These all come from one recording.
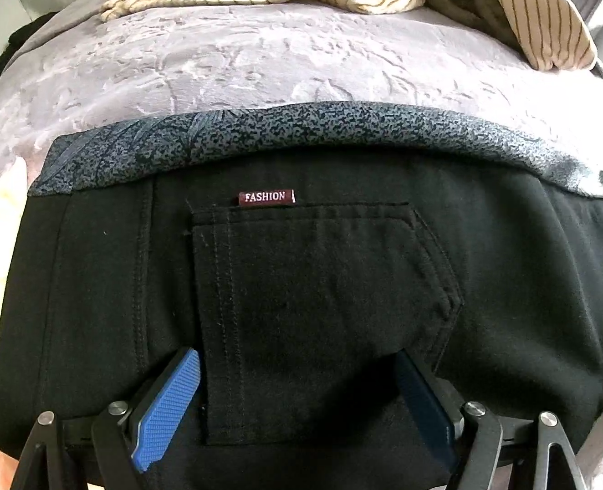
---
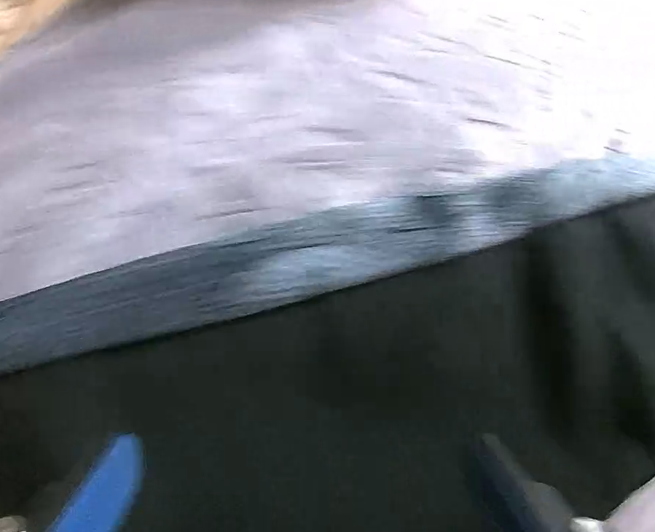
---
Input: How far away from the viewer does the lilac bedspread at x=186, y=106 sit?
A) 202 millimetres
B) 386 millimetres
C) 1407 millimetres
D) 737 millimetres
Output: A) 202 millimetres
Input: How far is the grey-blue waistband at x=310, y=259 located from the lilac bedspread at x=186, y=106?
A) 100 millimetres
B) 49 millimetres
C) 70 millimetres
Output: A) 100 millimetres
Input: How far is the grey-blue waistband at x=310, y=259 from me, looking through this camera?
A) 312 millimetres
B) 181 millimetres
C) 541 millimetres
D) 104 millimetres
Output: B) 181 millimetres
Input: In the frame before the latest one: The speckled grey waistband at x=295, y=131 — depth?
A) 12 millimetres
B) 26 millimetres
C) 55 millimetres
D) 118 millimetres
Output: D) 118 millimetres
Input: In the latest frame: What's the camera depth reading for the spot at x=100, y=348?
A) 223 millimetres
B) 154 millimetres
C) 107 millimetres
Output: B) 154 millimetres
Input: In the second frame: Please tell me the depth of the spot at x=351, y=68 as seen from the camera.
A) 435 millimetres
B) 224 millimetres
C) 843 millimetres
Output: B) 224 millimetres
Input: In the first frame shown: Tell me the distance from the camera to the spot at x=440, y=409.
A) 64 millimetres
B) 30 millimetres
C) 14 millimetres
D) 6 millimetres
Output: A) 64 millimetres
